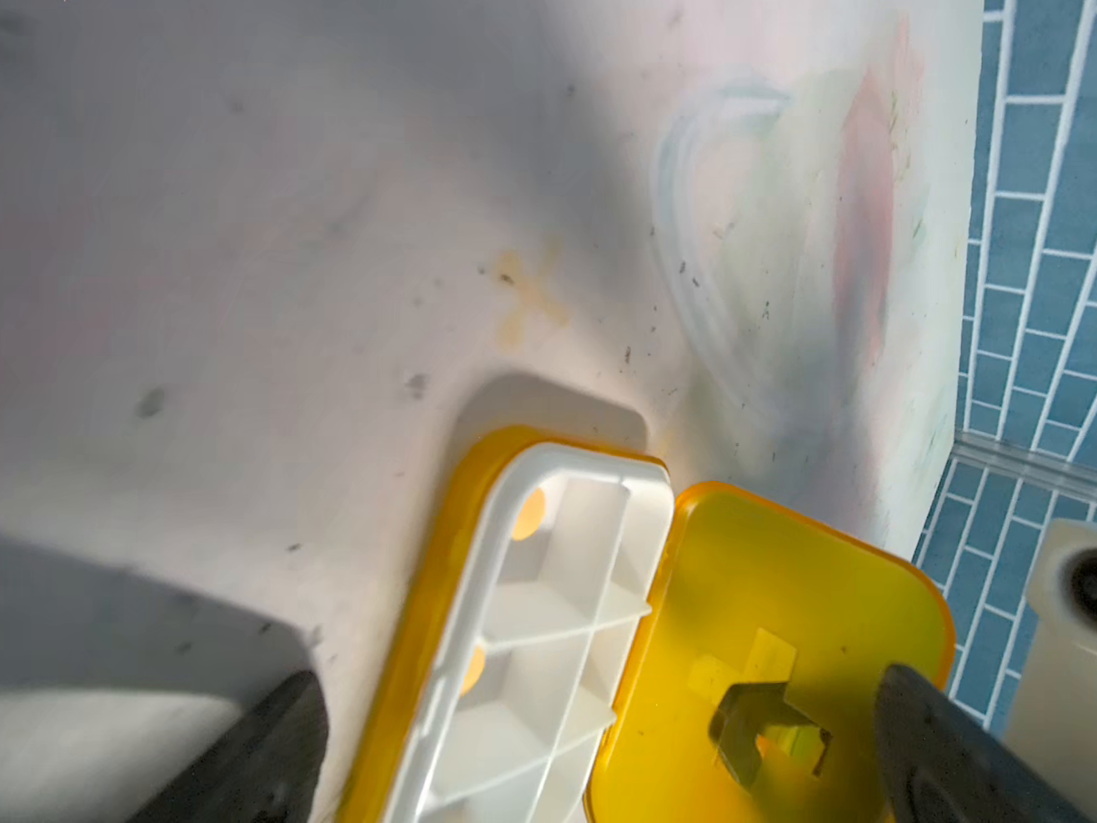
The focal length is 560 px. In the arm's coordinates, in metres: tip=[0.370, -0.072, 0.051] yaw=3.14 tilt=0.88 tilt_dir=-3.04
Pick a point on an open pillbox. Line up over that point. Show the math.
Open pillbox: pixel (545, 636)
Going straight down, the gripper lands at: (498, 599)
Gap right in the picture ≈ 0.008 m
Gap up in the picture ≈ -0.012 m
Picture right, in the arm's axes = (cos(yaw), sin(yaw)) = (cos(3.14), sin(3.14)) = (-1.000, 0.002)
Picture up, in the arm's axes = (-sin(yaw), cos(yaw)) = (-0.002, -1.000)
Move = gap right · picture right + gap up · picture up = 0.008 · (-1.000, 0.002) + (-0.012) · (-0.002, -1.000) = (-0.008, 0.012) m
Goal = tip + move = (0.370, -0.072) + (-0.008, 0.012) = (0.362, -0.060) m
Distance to move = √((-0.008)² + 0.012²) = 0.014 m
Lined up to begin with (within 0.02 m)? 0.014 < 0.02, so yes
